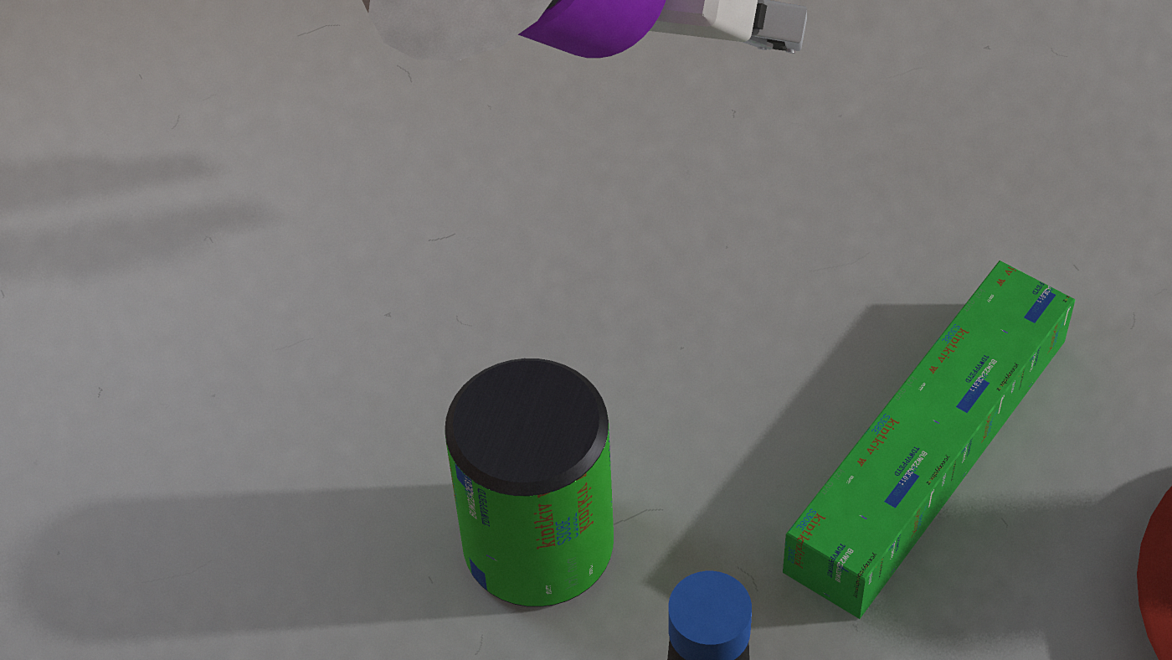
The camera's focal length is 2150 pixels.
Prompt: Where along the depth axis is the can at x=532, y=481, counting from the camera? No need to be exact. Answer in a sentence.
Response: I'd say 95 cm.

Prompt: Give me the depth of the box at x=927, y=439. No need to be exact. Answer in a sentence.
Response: The camera is 104 cm from the box at x=927, y=439.

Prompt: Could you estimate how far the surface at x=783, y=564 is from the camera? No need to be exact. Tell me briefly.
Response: Somewhere near 104 cm.

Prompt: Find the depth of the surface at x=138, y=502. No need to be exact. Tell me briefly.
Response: Estimated at 108 cm.

